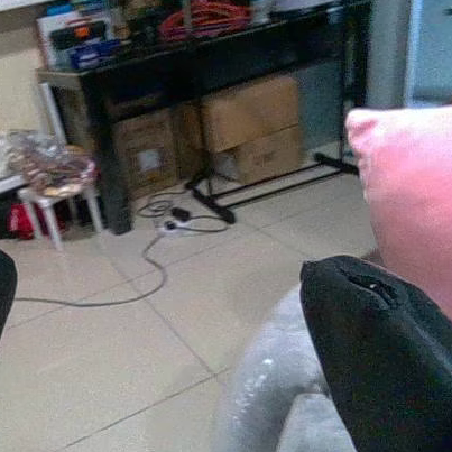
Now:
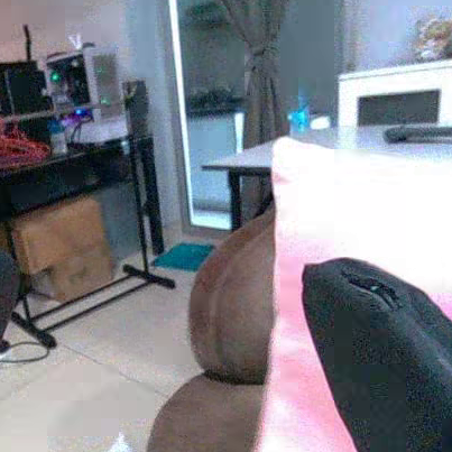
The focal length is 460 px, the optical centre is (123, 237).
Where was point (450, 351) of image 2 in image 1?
on the gripper
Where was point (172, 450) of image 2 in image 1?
hidden
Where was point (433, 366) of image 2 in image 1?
on the gripper
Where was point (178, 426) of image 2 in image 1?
hidden
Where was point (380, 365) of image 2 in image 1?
on the gripper
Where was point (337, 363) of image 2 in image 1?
on the gripper
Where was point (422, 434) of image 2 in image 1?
on the gripper
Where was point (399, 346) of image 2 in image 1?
on the gripper
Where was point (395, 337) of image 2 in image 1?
on the gripper
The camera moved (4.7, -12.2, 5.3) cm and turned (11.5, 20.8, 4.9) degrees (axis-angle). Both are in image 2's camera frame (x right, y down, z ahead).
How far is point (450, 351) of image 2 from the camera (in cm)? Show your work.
Same point in image 1: it moves with the camera, so can't triangulate
Depth: about 6.5 cm
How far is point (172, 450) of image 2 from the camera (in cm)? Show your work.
Same point in image 1: hidden, so can't triangulate
Depth: about 73.7 cm
